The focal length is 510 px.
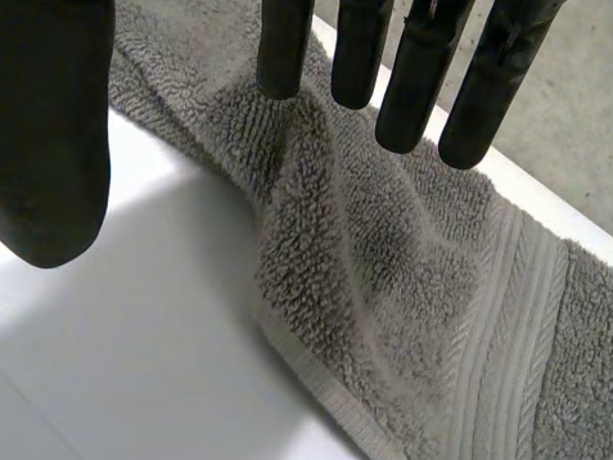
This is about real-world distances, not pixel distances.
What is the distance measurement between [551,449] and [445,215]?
0.102m

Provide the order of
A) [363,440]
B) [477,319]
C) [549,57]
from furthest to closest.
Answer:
1. [549,57]
2. [477,319]
3. [363,440]

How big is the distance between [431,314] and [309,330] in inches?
2.66

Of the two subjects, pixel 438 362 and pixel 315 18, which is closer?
pixel 438 362

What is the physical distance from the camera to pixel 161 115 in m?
0.196

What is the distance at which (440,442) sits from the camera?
0.161 metres

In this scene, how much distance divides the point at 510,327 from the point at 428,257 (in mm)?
42

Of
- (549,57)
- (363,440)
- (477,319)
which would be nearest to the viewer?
(363,440)

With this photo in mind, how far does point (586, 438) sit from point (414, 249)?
8.9cm

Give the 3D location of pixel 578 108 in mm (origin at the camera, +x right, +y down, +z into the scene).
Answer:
(281, -125, 528)

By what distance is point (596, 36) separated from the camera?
1.645 feet

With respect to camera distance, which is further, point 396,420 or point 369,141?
point 369,141

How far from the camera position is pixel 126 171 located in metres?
0.175

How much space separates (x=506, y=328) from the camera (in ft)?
0.668

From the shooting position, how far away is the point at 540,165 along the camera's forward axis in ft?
1.839

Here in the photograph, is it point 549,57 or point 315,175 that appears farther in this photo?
point 549,57

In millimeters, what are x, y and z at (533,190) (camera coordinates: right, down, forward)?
(238, -41, 539)

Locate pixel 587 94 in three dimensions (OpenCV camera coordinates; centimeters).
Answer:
(28.6, -13.8, 52.1)

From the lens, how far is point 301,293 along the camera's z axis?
15.0 cm

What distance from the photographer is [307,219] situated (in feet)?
0.519

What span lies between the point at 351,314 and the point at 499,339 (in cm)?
7.6

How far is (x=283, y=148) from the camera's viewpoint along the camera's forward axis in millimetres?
177

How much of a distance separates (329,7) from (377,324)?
51.7cm
